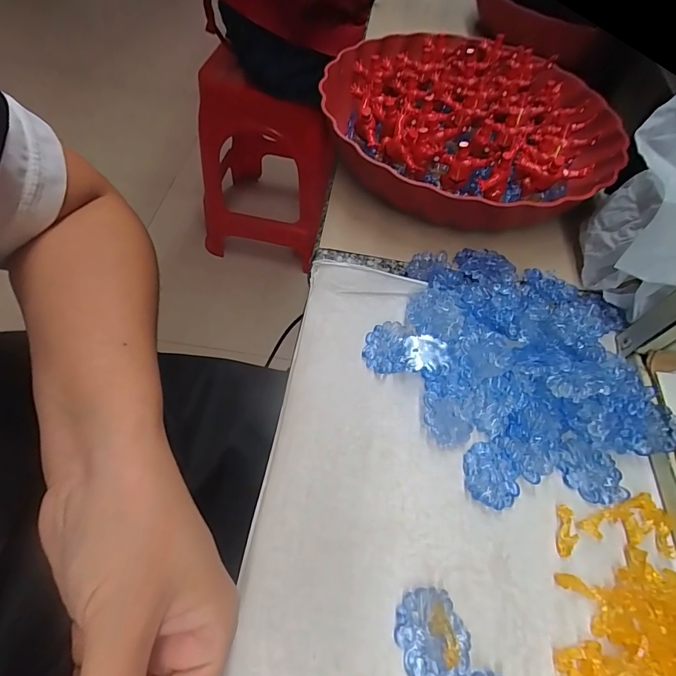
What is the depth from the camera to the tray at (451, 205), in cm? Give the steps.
Edge pixels: (319, 85), (619, 172)
Physical size across the view ≈ 26.5 cm
Apparent size = √((619 - 319)² + (172 - 85)²) = 312 px
Focal length ≈ 390 px
Depth = focal length · physical size / apparent size = 390 · 26.5 / 312 = 33.1 cm
